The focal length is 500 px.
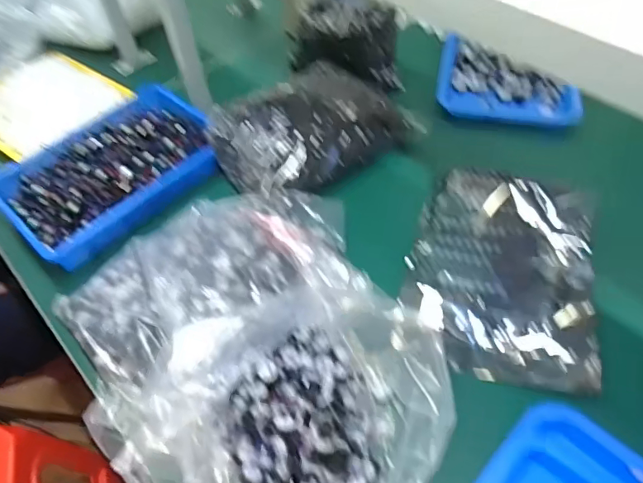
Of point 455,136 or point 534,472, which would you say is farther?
point 455,136

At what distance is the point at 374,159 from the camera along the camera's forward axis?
0.899m

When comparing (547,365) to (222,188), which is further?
(222,188)

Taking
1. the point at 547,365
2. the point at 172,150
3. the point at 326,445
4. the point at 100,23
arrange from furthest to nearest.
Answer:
1. the point at 100,23
2. the point at 172,150
3. the point at 547,365
4. the point at 326,445

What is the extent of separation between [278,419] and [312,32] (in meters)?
0.763

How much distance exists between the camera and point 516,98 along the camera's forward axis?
98.2cm

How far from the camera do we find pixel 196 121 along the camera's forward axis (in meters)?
0.945

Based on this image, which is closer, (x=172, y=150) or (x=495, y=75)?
(x=172, y=150)

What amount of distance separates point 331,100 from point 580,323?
52.4cm

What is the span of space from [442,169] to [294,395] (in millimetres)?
541

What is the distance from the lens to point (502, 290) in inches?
28.33

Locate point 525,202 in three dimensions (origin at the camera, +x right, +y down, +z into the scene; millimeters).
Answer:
(314, -60, 773)

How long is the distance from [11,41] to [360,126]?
893 millimetres

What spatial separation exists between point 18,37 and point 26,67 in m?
0.140

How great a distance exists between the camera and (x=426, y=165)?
92.7 centimetres

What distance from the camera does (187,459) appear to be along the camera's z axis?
51.7 cm

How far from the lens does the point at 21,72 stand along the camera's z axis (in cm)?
110.7

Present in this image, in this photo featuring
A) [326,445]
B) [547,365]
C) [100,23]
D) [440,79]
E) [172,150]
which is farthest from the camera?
[100,23]

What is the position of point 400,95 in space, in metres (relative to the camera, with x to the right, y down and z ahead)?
(0.159, -0.293, 1.009)

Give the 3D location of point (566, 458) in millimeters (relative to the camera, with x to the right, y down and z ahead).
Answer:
(280, 248, 574)

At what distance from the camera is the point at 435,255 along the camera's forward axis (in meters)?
0.755

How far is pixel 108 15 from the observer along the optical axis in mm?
1129

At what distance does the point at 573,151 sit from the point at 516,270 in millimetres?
327
